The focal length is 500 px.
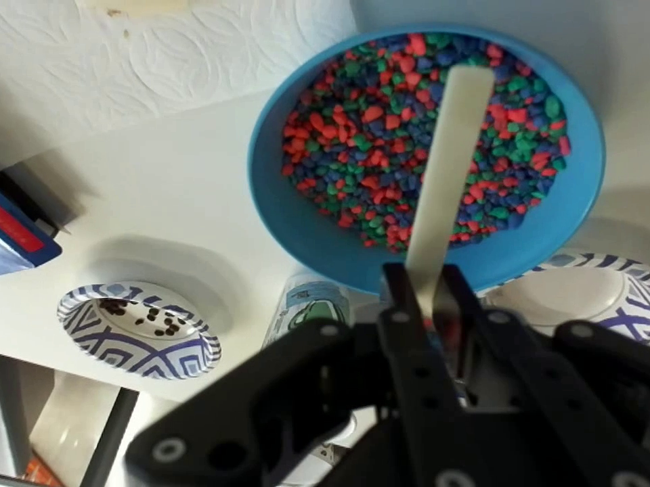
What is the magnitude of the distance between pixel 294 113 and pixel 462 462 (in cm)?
21.3

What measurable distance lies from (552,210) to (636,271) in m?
0.100

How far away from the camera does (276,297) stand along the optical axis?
44.6cm

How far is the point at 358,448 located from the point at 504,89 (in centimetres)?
19.6

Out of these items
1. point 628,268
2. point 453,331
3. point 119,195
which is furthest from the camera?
point 119,195

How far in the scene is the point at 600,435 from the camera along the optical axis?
0.078 m

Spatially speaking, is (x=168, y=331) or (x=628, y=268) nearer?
(x=628, y=268)

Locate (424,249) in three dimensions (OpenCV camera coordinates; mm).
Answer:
(31, 2, 157)

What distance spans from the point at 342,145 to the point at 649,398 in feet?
0.644

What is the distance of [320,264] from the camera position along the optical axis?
0.308 m

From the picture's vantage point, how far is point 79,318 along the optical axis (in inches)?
18.25

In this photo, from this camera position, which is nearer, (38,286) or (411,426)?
(411,426)

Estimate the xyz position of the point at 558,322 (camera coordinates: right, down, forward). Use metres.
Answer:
(0.198, 0.067, 0.421)

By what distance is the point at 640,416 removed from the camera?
0.106 meters

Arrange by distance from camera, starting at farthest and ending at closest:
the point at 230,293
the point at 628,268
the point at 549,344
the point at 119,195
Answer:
the point at 230,293 > the point at 119,195 > the point at 628,268 > the point at 549,344

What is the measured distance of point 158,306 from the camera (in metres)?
0.412

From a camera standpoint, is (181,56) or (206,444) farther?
(181,56)

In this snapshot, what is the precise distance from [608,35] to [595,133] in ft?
0.230

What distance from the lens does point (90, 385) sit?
101.50 inches

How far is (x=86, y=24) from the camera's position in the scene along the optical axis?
0.901ft

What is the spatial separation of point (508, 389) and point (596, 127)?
0.154 metres

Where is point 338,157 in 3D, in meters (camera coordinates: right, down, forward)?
(0.007, -0.048, 0.275)

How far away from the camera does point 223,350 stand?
20.74 inches
